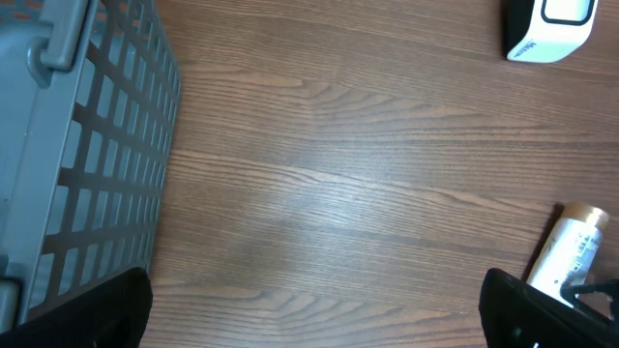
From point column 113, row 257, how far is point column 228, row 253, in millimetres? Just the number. 166
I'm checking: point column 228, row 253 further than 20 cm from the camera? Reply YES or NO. YES
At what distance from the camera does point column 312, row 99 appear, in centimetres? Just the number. 43.6
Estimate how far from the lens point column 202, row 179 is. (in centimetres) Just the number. 40.9
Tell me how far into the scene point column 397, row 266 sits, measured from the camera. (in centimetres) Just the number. 41.8
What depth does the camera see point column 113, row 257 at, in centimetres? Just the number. 24.7
